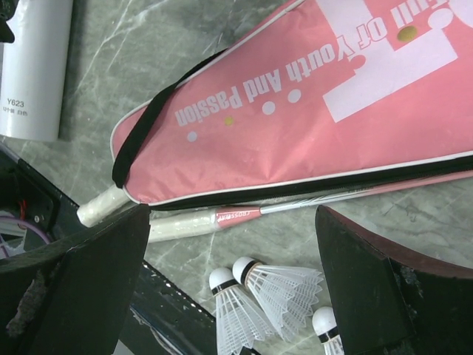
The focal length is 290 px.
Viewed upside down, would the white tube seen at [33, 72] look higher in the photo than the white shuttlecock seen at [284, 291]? No.
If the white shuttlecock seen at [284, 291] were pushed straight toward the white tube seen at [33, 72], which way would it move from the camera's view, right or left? Left.
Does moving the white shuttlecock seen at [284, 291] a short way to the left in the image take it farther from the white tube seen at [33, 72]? No.
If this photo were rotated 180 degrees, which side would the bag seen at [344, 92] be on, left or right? Left.
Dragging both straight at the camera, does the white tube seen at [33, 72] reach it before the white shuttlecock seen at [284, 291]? No.
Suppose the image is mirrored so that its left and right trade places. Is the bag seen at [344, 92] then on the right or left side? Left.
